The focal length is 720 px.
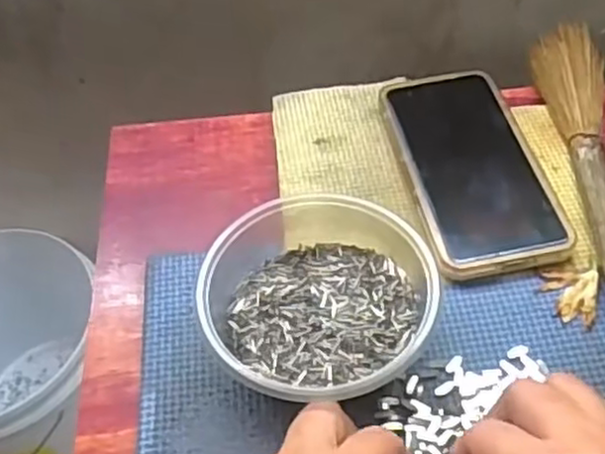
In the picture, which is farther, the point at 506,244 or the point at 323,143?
the point at 323,143

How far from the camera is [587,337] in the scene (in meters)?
0.371

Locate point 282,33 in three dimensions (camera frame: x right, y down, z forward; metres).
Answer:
(-0.018, -0.177, 0.663)

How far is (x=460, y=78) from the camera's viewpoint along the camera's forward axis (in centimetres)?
48.9

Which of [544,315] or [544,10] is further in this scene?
[544,10]

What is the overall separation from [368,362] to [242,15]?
40.4 cm

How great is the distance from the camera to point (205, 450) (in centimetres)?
34.8

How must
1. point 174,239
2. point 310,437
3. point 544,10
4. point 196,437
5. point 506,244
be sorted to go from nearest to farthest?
1. point 310,437
2. point 196,437
3. point 506,244
4. point 174,239
5. point 544,10

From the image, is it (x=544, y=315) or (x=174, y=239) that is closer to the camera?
(x=544, y=315)

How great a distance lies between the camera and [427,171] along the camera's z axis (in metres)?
0.430

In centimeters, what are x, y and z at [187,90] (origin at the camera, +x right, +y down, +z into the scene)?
(-11.1, -13.1, 69.9)

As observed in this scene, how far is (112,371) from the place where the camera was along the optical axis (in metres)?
0.387

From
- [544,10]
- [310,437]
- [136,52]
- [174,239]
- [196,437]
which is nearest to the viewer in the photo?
[310,437]

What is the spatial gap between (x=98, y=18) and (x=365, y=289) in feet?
1.393

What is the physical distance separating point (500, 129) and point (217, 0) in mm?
299

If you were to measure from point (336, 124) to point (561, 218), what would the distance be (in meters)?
0.158

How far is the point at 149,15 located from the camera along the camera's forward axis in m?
0.630

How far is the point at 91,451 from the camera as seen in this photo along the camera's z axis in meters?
0.356

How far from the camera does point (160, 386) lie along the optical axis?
0.369 metres

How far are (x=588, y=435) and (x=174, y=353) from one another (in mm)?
207

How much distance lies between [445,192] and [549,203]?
59 millimetres

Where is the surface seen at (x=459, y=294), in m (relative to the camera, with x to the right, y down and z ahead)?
(0.085, 0.037, 0.392)

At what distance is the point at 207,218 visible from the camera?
455mm
